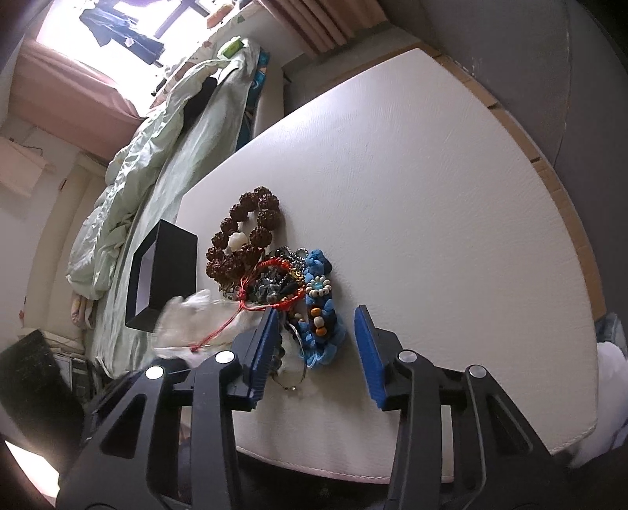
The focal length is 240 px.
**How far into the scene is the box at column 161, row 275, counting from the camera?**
Around 22.9 cm.

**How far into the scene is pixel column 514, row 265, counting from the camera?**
Around 9.5 cm.

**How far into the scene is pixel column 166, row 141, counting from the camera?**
Around 62.3 cm.

